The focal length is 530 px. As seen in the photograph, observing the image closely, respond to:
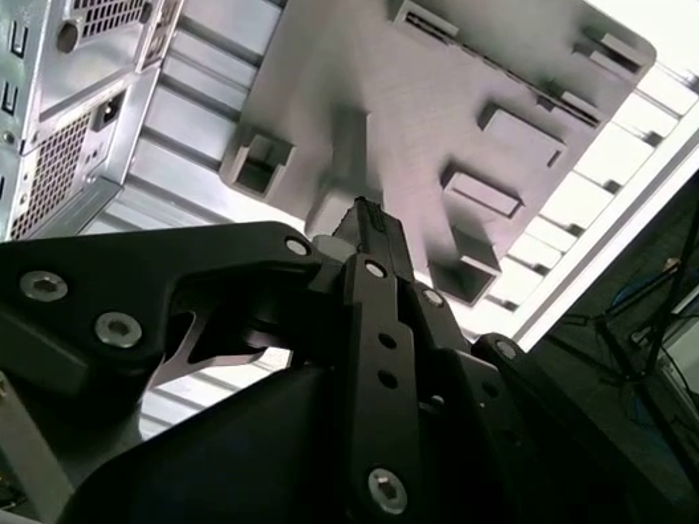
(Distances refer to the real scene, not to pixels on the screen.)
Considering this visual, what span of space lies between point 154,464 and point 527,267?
0.393m

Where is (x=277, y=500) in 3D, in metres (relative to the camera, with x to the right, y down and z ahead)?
(-0.009, 0.029, 0.064)

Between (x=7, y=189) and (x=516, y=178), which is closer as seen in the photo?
(x=7, y=189)

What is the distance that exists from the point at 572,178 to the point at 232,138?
241mm

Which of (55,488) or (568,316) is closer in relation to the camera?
(55,488)

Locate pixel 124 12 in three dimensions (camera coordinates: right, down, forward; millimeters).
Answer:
(-99, -110, 227)

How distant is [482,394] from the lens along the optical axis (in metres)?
0.092

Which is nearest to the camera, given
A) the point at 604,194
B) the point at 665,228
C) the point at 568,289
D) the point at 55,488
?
the point at 55,488

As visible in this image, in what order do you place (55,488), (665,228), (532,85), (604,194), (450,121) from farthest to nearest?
(665,228) > (604,194) > (450,121) > (532,85) > (55,488)

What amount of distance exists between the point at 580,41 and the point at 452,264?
6.76 inches

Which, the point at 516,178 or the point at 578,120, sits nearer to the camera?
the point at 578,120

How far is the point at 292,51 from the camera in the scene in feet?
1.079

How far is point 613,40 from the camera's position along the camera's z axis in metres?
0.302

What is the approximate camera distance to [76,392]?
6.9 cm

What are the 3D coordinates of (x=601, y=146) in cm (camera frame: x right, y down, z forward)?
(17.3, -7.9, 36.5)

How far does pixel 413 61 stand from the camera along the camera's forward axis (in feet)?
1.085

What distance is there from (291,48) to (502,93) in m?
0.137

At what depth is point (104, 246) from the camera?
8.9 centimetres

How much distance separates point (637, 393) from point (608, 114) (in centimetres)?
97.3

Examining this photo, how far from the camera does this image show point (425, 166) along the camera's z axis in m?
0.366

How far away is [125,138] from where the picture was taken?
0.353 meters

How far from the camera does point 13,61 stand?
17.3 cm

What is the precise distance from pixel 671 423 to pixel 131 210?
1.095 m
